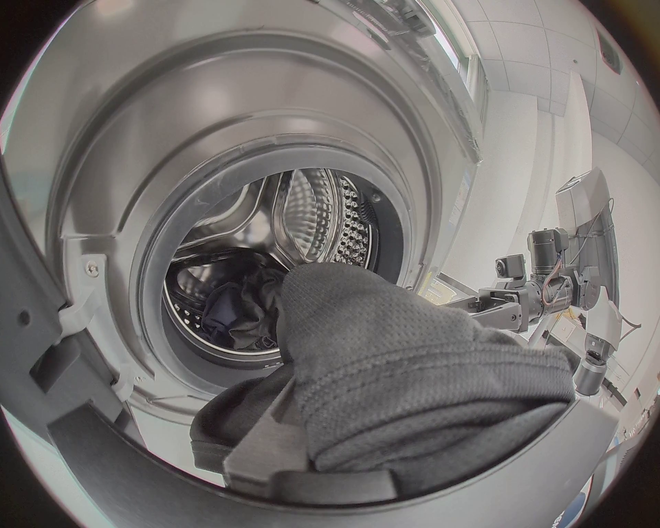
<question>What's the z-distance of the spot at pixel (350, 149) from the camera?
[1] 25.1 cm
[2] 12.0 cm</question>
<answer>[2] 12.0 cm</answer>
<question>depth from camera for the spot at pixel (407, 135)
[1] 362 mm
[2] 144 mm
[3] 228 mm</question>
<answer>[2] 144 mm</answer>
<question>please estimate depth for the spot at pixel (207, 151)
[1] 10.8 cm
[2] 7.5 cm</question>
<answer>[2] 7.5 cm</answer>
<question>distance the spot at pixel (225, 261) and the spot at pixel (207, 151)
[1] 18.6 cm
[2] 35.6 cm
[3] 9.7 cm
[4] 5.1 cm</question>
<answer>[2] 35.6 cm</answer>
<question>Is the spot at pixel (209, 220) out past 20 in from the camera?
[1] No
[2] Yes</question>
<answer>[1] No</answer>
